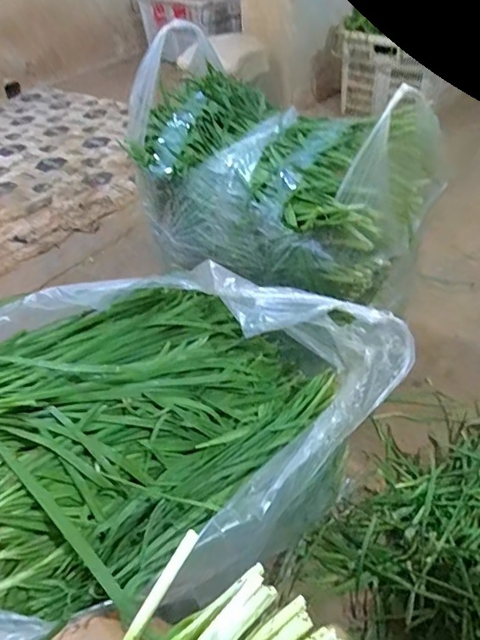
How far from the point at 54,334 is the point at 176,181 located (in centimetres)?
35.5

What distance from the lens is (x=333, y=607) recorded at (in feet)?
2.72

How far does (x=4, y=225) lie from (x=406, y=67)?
5.886 feet

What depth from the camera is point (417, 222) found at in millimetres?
765

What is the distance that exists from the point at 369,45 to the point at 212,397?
212.3 centimetres

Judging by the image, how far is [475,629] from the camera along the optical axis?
0.73 metres

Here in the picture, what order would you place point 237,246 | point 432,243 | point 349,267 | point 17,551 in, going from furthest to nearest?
1. point 432,243
2. point 237,246
3. point 349,267
4. point 17,551

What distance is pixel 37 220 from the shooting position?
5.718 ft

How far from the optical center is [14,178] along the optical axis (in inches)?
85.08

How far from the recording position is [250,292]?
0.69 meters

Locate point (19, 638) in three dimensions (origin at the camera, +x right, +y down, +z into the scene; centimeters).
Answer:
(-19.0, 27.4, 41.8)

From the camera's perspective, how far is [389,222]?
0.70 m

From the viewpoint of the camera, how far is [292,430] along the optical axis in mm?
596

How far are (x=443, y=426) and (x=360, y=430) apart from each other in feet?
0.62

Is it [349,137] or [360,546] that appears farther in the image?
[360,546]

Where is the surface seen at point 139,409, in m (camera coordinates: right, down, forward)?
(-0.122, 0.108, 0.587)

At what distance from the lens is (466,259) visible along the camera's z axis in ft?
5.19

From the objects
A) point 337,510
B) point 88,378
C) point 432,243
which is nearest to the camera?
point 88,378

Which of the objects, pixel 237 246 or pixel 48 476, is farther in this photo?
pixel 237 246

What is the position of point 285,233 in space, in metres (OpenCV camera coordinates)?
(0.068, -0.129, 0.725)

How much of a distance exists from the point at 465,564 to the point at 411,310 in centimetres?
74.0

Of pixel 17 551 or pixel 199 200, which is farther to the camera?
pixel 199 200

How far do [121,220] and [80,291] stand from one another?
1.16 m
